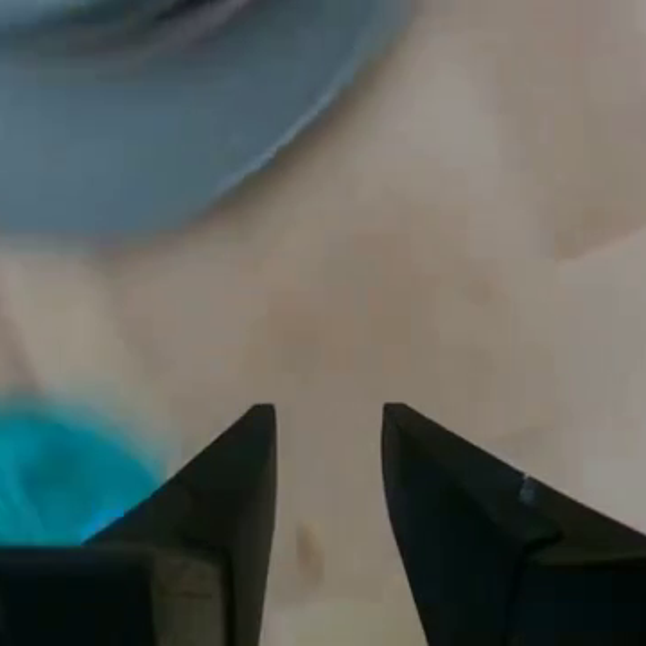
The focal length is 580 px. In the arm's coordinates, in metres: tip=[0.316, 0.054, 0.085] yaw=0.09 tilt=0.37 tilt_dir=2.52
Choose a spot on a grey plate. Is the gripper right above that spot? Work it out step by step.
Grey plate: at (81, 124)
Where the gripper would land: (374, 352)
Error right in the image ≈ -0.101 m
Error up in the image ≈ 0.075 m
Image right, in the arm's axes = (cos(yaw), sin(yaw)) = (cos(0.09), sin(0.09)) = (0.996, 0.090)
Image up, in the arm's axes = (-sin(yaw), cos(yaw)) = (-0.090, 0.996)
Move = error right × image right + error up × image up = -0.101 × (0.996, 0.090) + 0.075 × (-0.090, 0.996) = (-0.107, 0.066) m
Goal = tip + move = (0.316, 0.054) + (-0.107, 0.066) = (0.209, 0.120) m
Length of the move = √((-0.107)² + 0.066²) = 0.126 m
Lined up (within 0.02 m)? 0.126 ≥ 0.02, so no
